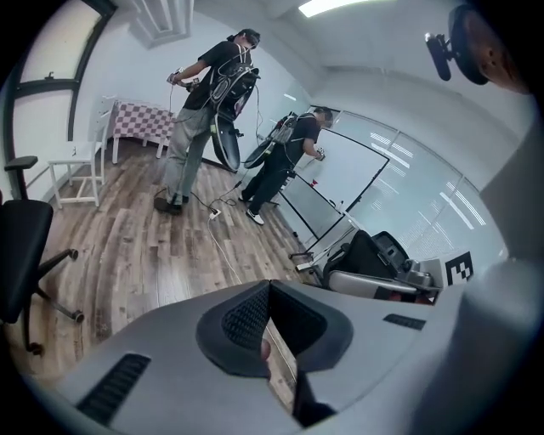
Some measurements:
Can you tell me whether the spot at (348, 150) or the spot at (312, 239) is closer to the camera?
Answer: spot at (348, 150)
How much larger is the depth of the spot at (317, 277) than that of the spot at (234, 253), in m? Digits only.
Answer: 0.38
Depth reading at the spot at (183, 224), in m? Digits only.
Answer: 1.07
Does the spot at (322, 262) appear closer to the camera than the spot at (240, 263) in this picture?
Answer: nope
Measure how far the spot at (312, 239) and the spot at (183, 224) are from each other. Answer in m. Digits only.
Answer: 1.76
